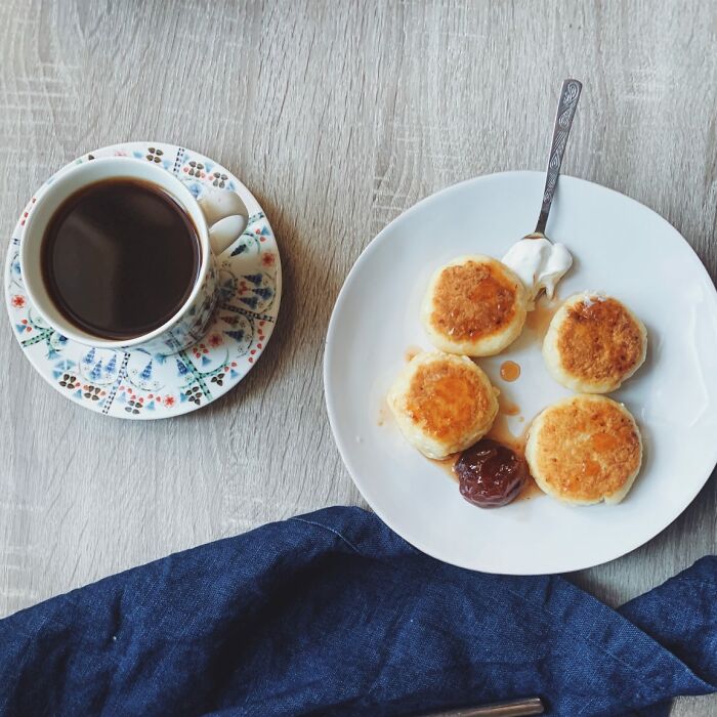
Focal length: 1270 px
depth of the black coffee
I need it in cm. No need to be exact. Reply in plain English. The depth of the black coffee is 63cm.
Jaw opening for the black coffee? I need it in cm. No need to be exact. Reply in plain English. The real width of the black coffee is roughly 8cm.
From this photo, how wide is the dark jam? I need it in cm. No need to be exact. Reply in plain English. The real width of the dark jam is roughly 4cm.
